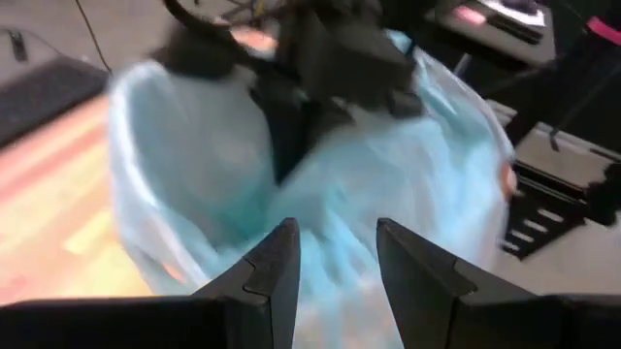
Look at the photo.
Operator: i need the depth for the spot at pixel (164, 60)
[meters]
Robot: 0.174
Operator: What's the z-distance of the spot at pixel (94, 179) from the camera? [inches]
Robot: 18.1
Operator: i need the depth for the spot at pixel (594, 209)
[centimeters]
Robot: 63.7
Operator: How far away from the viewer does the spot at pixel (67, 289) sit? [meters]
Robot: 0.360
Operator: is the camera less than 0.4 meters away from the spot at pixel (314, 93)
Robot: Yes.
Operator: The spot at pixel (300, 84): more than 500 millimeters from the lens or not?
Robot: No.
